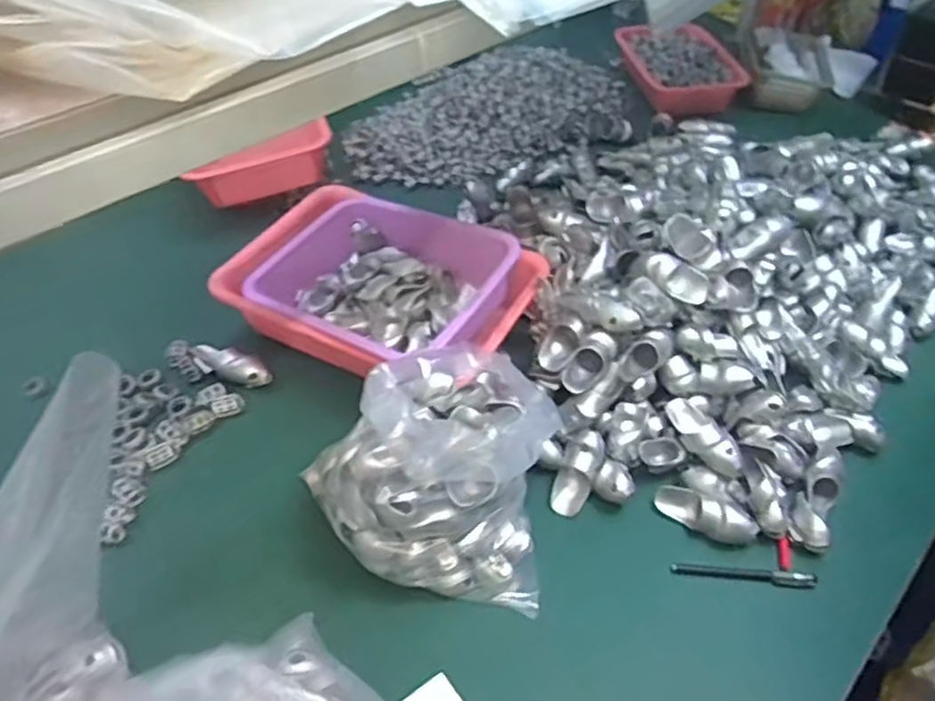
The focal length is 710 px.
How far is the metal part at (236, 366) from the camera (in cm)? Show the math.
Endpoints: (189, 349), (271, 381)
Real size: about 10.5 cm
Size in pixels = sqrt((271 - 189)^2 + (381 - 349)^2) = 88 px
Depth = focal length * real size / size in pixels = 710 * 10.5 / 88 = 84.7 cm
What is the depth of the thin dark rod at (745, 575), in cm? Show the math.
Endpoints: (669, 568), (818, 581)
Real size: about 14.8 cm
Size in pixels = sqrt((818 - 669)^2 + (581 - 568)^2) = 150 px
Depth = focal length * real size / size in pixels = 710 * 14.8 / 150 = 70.1 cm
